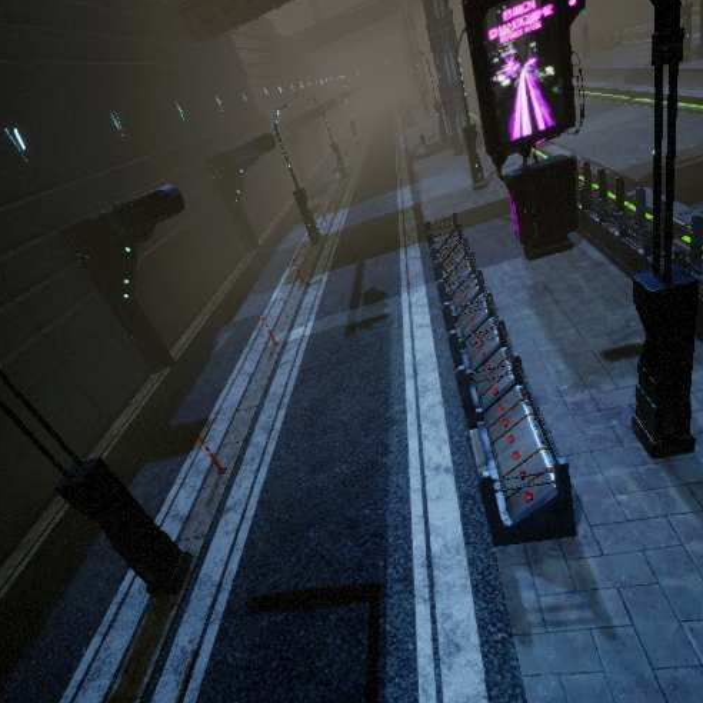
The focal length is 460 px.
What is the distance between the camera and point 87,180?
14.6 m

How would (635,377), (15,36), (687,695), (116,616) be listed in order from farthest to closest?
(15,36)
(635,377)
(116,616)
(687,695)

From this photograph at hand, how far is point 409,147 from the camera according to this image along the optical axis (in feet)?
122

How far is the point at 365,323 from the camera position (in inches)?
506

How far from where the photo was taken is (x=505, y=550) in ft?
18.8

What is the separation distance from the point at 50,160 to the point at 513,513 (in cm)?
1543

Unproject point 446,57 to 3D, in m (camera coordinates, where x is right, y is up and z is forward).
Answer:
(4.95, 15.29, 25.39)

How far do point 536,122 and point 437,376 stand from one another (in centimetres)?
662

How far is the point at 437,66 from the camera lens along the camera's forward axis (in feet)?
88.9

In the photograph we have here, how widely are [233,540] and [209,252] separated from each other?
55.3ft

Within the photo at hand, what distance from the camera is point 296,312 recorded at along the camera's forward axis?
15.5 meters

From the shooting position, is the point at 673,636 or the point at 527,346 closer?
the point at 673,636

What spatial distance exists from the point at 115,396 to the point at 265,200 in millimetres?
21217

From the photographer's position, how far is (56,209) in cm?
1299

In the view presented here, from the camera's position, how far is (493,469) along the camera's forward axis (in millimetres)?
6723

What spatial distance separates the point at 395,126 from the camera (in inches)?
2141

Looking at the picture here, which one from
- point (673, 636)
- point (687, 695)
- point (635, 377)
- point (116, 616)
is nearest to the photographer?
point (687, 695)

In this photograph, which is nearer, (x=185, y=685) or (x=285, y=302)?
(x=185, y=685)

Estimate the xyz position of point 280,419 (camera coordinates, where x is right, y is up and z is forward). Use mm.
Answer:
(-1593, -1551, 10112)

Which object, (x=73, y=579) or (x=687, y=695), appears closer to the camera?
(x=687, y=695)

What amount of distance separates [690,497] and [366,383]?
239 inches

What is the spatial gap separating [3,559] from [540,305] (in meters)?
12.8

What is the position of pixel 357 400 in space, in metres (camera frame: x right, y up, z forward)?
(0.13, -1.09, 9.73)
